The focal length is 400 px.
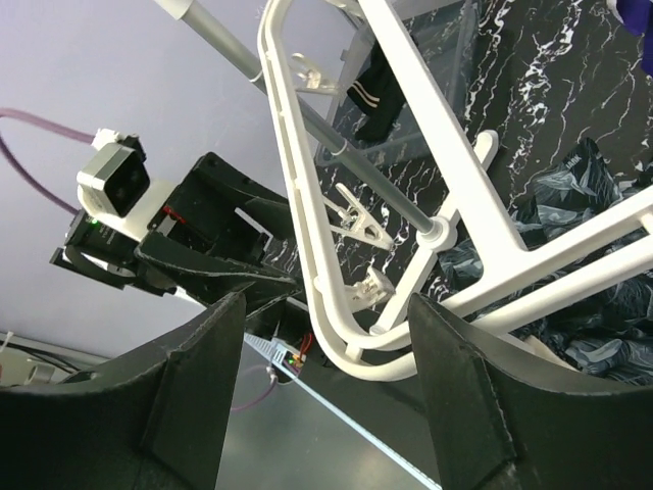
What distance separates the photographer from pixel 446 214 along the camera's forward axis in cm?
61.6

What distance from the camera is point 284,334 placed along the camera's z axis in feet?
2.328

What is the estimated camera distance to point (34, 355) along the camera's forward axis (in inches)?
29.43

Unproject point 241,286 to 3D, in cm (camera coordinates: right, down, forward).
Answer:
(-6.7, 2.8, 30.1)

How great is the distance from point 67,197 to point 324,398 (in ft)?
1.975

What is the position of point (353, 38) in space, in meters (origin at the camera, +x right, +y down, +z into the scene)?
(0.058, -0.535, 1.007)

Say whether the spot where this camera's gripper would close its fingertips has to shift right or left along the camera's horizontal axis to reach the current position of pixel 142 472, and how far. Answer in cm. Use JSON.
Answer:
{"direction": "left", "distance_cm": 3.2}

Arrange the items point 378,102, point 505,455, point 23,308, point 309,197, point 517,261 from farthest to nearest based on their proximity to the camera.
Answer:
point 378,102 → point 23,308 → point 309,197 → point 517,261 → point 505,455

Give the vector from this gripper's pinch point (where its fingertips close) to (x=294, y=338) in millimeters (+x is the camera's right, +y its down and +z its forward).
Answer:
(-63, 140, 570)

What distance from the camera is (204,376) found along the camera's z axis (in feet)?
0.330

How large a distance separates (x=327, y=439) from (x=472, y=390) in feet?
1.944

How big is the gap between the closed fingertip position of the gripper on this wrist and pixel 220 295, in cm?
18.5

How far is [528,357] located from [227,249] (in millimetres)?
287

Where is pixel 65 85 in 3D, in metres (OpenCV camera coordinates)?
(-0.478, -0.296, 0.712)

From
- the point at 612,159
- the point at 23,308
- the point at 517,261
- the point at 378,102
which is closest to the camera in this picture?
the point at 517,261

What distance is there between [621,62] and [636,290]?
35.5cm

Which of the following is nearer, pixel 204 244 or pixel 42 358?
pixel 204 244

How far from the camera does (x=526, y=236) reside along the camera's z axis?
513 mm

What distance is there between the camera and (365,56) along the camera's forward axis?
99.9cm

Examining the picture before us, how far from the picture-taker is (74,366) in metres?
0.794

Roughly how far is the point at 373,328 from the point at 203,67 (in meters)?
0.655

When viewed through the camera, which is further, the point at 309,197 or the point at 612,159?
the point at 612,159

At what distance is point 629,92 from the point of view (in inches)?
20.59

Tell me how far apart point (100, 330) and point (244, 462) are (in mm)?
404

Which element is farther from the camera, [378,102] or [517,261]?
[378,102]

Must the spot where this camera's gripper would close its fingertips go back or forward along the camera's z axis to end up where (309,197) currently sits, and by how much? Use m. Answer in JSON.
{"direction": "forward", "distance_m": 0.073}

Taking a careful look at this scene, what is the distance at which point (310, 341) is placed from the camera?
0.717 metres
